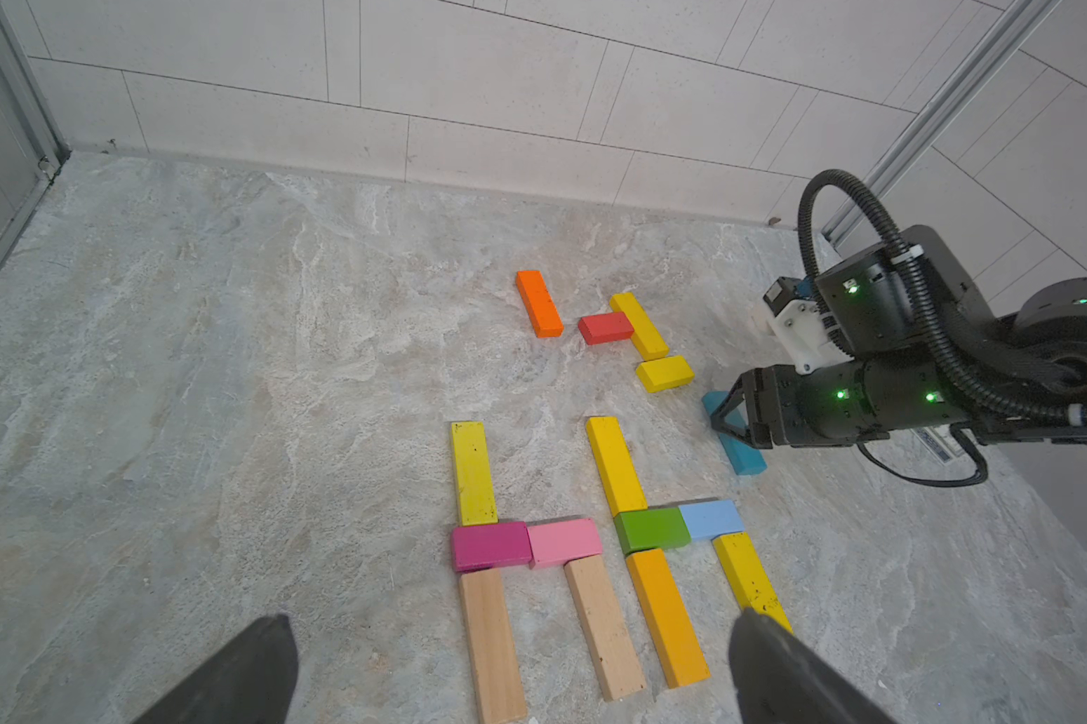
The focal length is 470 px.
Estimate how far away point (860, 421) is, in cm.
36.7
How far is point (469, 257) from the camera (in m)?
0.56
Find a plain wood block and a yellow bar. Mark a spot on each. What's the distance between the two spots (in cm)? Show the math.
Plain wood block: pixel (616, 664), depth ≈ 32.9 cm
Yellow bar: pixel (467, 433), depth ≈ 40.4 cm
Difference in the image plane ≈ 18.0 cm
Depth difference = 40.4 − 32.9 = 7.5 cm
Total distance = √(difference in the image plane² + depth difference²) = √(18.0² + 7.5²) = 19.5 cm
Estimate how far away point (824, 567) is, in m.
0.43
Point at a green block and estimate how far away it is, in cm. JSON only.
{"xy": [649, 529], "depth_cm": 39.7}
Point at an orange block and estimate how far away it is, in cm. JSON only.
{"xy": [546, 321], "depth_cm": 50.9}
